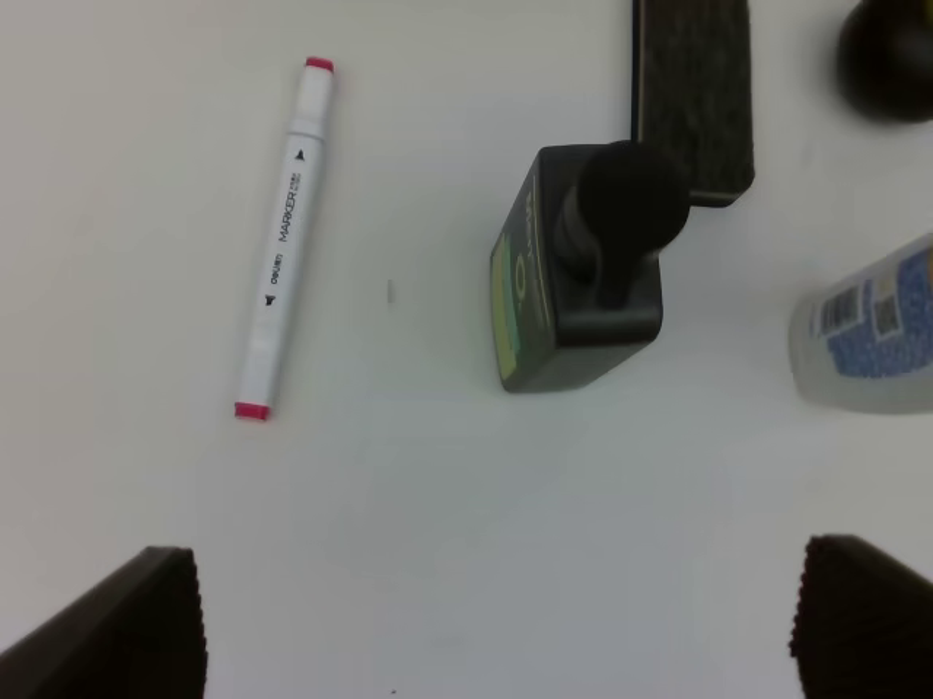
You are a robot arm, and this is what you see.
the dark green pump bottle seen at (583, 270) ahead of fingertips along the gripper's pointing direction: 6in
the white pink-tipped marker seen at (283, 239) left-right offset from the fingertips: Left 3in
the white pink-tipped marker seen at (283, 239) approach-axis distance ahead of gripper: 9in
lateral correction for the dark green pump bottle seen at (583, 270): Right 1in
